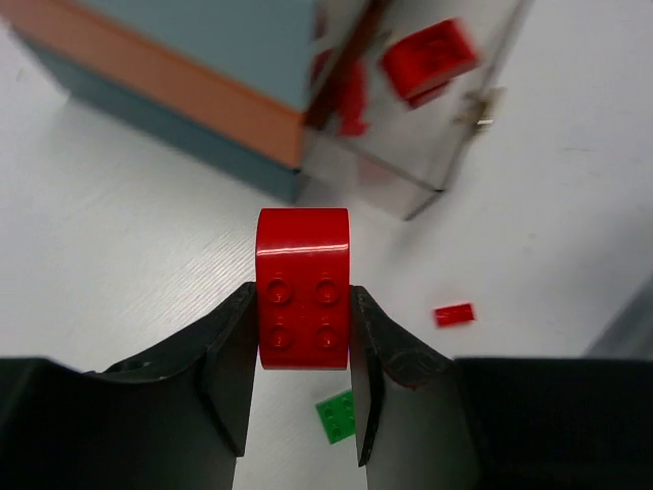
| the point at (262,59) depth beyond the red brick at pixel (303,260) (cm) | 4.5 |
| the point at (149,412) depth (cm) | 5.3 |
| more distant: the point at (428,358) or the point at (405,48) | point at (405,48) |
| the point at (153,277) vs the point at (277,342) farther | point at (153,277) |
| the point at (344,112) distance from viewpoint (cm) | 26.8 |
